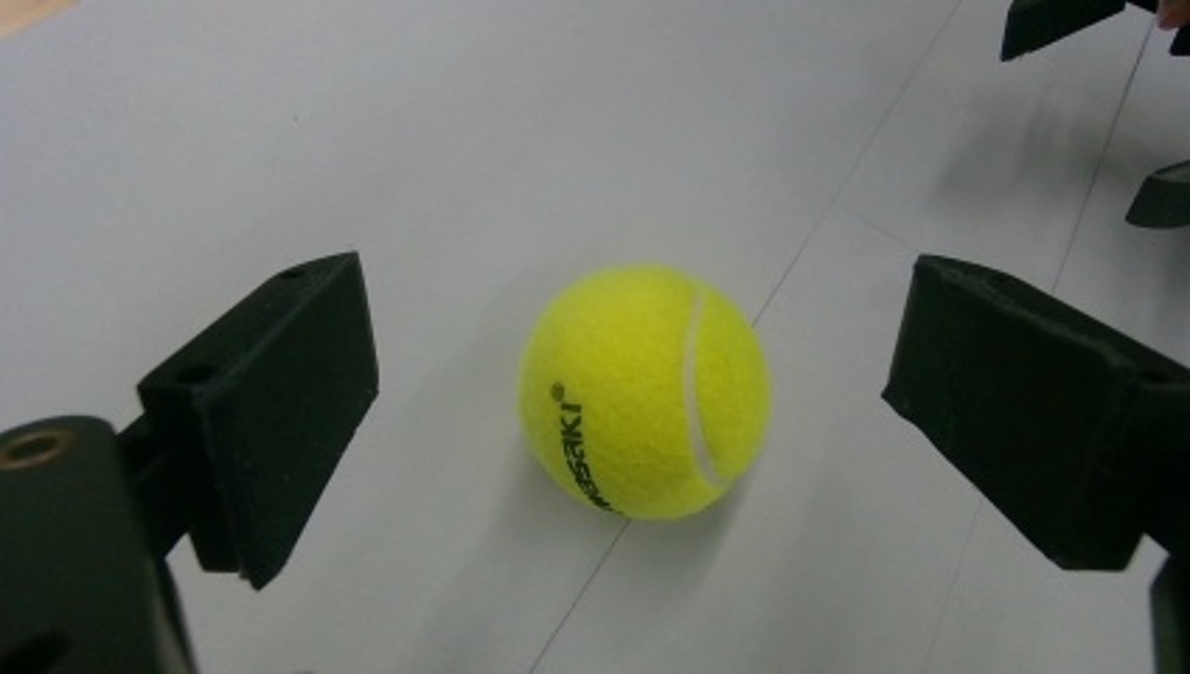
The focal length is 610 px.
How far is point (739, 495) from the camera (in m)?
0.189
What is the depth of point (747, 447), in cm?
14.8
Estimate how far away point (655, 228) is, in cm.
23.3
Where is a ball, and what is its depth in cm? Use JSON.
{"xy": [646, 391], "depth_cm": 13.3}
